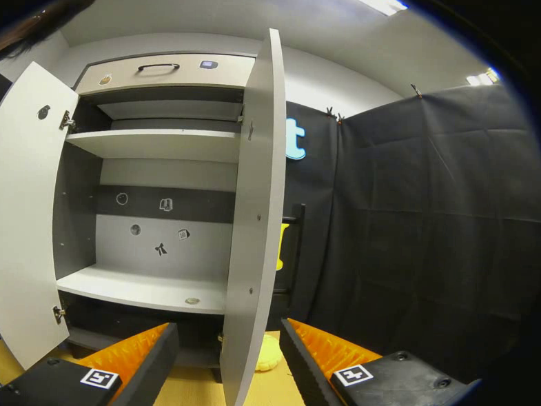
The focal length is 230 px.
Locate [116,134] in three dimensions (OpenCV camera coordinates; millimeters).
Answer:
(-348, -200, 409)

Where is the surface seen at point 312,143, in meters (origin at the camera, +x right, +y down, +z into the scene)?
(0.265, -0.409, 1.287)

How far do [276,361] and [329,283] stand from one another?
65.0 cm

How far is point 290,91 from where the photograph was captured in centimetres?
139.5

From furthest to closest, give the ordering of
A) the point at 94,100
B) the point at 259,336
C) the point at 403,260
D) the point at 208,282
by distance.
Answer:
the point at 403,260 → the point at 208,282 → the point at 94,100 → the point at 259,336

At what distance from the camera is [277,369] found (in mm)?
574

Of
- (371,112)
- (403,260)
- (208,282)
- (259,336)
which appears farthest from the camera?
(371,112)

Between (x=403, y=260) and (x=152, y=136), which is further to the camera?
(x=403, y=260)

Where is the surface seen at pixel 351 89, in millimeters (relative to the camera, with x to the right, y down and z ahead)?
(884, -1304, 1878)

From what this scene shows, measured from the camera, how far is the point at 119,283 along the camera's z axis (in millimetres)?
481

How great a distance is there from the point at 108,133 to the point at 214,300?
55.6 centimetres

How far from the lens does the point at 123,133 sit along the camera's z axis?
0.412 metres

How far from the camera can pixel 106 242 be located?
614mm

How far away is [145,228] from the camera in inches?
26.34

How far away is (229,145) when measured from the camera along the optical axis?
53.9 cm

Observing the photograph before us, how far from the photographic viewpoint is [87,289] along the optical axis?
1.254ft

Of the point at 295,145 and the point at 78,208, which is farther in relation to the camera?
the point at 295,145

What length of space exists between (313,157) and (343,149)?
0.711 feet

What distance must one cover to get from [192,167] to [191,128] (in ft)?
0.528

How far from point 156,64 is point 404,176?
1061 mm

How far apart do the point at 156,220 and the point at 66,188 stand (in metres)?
0.338

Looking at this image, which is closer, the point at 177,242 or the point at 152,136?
the point at 152,136

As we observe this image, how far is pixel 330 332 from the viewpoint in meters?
1.017
